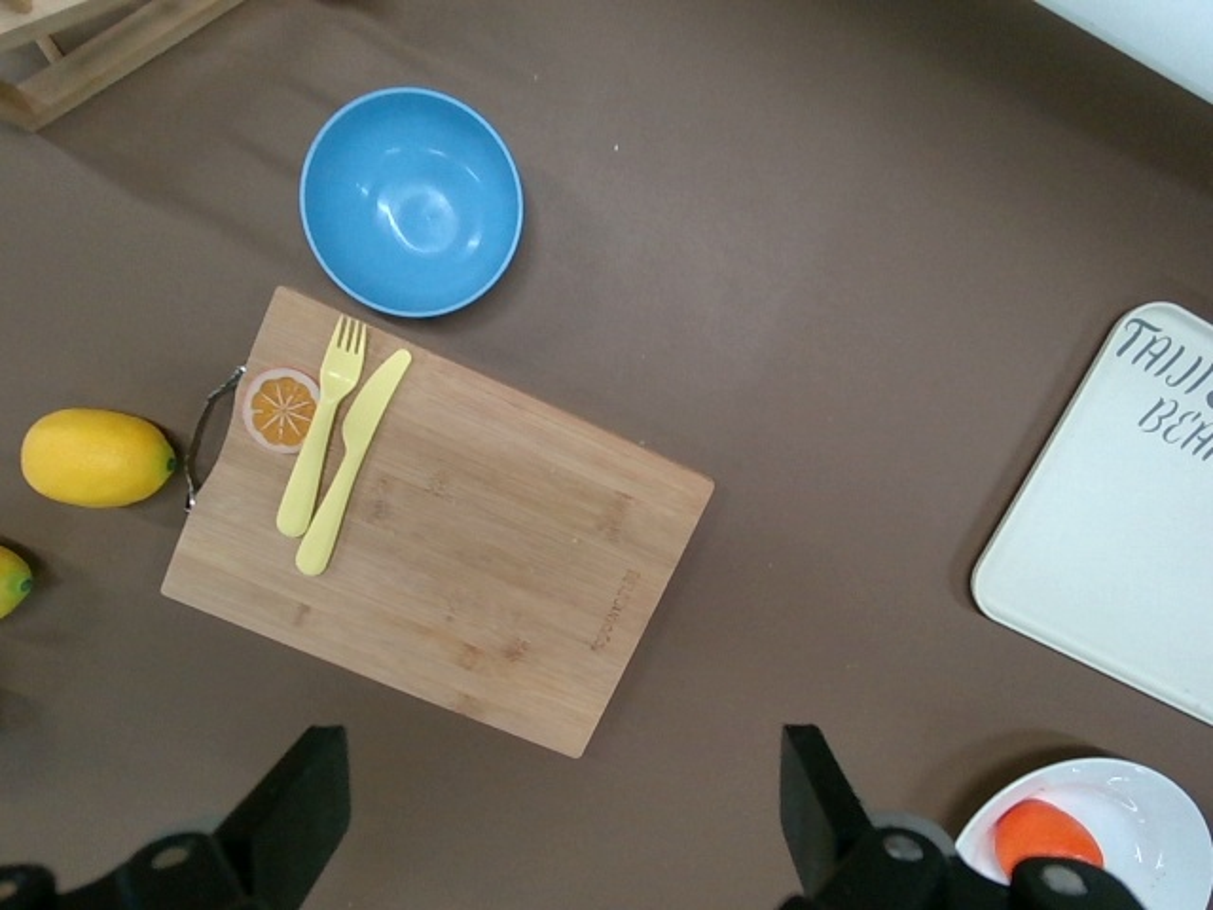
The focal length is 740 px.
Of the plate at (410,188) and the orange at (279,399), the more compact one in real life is the orange.
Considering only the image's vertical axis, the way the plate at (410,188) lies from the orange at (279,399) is up.
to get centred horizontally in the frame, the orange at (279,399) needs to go right.
